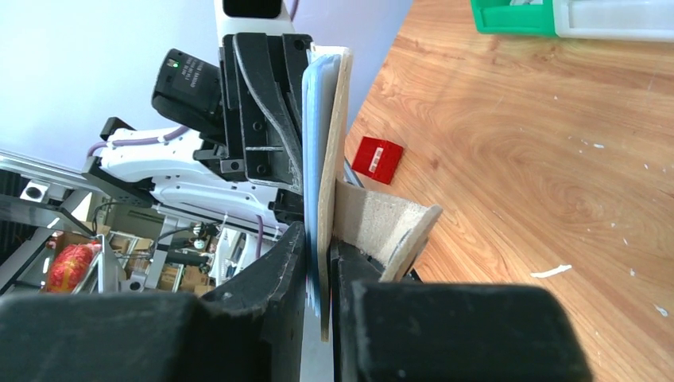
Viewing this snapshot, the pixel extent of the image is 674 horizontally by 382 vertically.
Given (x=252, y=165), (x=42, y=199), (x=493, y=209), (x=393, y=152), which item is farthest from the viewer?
(x=42, y=199)

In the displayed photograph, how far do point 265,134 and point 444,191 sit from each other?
26.3cm

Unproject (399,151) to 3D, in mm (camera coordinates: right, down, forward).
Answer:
(103, -58, 534)

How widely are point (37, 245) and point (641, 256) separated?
5277 mm

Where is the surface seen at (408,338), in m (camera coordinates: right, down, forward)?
(0.007, 0.014, 0.031)

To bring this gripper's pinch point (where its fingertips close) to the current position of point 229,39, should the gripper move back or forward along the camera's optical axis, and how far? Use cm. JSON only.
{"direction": "forward", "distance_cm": 7.9}

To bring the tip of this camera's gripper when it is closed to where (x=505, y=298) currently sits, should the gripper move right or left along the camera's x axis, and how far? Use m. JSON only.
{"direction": "right", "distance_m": 0.023}

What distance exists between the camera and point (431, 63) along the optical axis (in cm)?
54.1

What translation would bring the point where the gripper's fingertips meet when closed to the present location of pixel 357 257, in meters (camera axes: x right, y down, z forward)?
(0.013, 0.002, -0.047)

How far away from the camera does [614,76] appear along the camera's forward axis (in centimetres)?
27.3

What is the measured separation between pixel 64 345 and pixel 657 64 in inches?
14.00

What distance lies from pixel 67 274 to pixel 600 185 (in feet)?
16.109

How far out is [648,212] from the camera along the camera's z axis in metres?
0.225

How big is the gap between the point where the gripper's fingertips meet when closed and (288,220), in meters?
0.378

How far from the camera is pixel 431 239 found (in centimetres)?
41.0

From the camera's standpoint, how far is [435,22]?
22.26 inches

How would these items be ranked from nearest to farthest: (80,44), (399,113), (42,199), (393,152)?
(393,152)
(399,113)
(80,44)
(42,199)

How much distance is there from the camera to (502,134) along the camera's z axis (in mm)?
361

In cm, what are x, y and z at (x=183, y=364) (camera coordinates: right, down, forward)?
(-1.5, 1.8, 3.4)

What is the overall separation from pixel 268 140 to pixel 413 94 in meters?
0.391

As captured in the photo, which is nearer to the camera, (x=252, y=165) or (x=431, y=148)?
(x=252, y=165)

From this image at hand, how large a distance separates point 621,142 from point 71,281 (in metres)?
4.929

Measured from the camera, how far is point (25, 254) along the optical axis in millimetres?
3911

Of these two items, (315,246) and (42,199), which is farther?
(42,199)

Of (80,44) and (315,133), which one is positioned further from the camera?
(80,44)

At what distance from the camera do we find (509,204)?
327 mm

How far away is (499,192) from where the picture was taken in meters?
0.342
